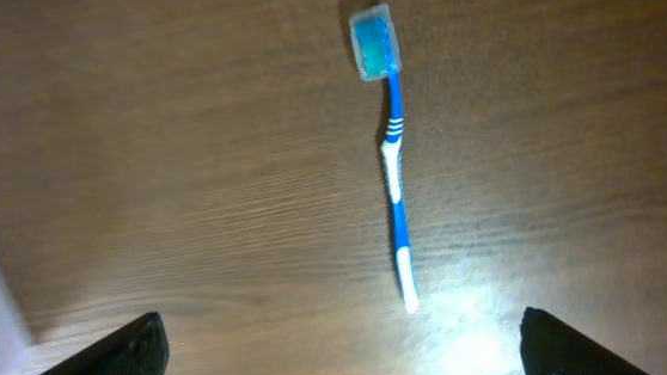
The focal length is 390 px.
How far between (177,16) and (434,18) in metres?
0.147

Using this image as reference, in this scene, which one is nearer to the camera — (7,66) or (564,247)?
(7,66)

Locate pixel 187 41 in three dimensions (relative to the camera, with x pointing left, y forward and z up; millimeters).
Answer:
(84, 223, 84)

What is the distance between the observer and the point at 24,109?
0.755 feet

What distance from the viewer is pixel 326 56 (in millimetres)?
227

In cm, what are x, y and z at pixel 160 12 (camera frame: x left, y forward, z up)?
(9.8, 21.9, 9.9)

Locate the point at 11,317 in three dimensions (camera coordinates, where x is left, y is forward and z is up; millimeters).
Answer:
(221, 263, -89)

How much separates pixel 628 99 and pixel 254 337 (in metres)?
0.291

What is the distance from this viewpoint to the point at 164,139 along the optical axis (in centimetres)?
23.7

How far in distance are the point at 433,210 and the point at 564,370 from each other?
18.0cm

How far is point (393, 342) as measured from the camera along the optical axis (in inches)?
10.95

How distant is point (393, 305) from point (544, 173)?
5.23 inches

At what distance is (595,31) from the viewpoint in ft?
0.748

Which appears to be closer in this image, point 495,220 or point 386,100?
point 386,100

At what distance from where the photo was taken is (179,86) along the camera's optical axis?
0.229m

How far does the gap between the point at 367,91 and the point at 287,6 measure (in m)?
0.066

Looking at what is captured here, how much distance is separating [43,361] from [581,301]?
0.388 m

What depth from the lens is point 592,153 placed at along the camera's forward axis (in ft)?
0.810

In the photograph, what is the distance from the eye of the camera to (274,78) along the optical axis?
23.0cm

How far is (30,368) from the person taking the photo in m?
0.275

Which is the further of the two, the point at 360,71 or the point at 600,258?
the point at 600,258
